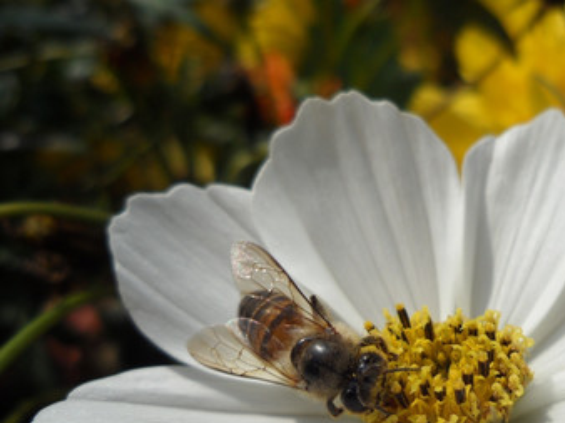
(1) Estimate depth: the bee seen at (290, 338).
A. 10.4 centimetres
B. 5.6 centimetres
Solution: A.
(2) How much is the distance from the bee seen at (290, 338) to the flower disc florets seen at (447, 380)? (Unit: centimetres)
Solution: 1.3 centimetres
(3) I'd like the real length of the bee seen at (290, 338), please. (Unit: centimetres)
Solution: 1.2 centimetres
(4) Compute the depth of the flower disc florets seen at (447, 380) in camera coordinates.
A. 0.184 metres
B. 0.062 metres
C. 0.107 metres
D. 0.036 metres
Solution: C.
